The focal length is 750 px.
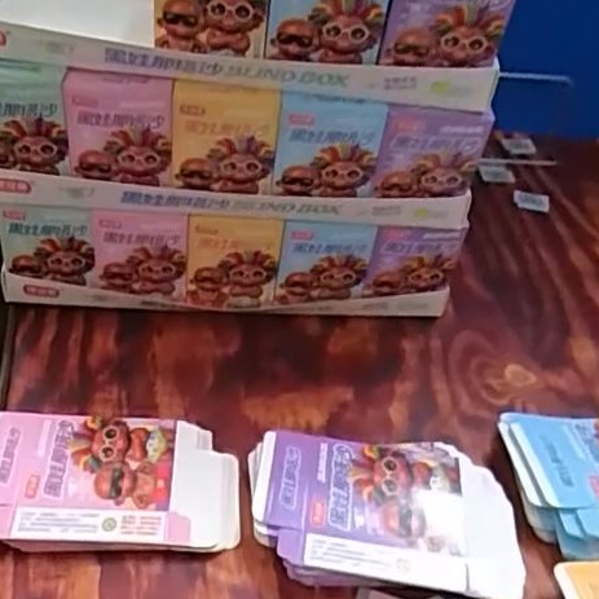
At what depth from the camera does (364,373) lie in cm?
55.2

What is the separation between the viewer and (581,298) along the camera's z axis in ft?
2.122

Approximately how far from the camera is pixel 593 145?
0.796 meters

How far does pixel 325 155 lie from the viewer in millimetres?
475

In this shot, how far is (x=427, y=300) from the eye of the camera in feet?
1.918

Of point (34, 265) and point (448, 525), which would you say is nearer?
point (448, 525)

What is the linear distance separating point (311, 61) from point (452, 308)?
25.0cm

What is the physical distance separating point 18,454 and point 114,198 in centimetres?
17.2

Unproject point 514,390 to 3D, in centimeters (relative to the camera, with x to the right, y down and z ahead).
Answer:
(15.5, 6.5, 55.9)

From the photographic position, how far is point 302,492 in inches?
17.65

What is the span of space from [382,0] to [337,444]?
0.863 feet

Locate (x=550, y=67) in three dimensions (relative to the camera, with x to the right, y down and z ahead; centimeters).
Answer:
(24.4, -22.6, 73.2)

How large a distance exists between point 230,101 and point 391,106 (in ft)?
0.321

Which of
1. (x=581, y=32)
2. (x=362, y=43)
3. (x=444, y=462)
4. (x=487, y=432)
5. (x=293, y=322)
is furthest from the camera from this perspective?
(x=581, y=32)

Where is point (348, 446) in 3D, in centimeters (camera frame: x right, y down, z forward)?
(3.0, 9.0, 47.3)

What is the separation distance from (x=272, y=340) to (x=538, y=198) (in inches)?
12.53

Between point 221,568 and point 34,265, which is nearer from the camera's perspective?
point 221,568

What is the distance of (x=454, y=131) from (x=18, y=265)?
0.314 m

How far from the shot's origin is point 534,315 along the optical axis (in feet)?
2.032

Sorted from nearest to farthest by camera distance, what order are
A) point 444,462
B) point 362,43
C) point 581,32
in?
point 362,43 < point 444,462 < point 581,32

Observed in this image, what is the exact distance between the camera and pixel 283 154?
0.471 meters

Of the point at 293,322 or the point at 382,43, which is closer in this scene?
the point at 382,43

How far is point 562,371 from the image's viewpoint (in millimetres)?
572
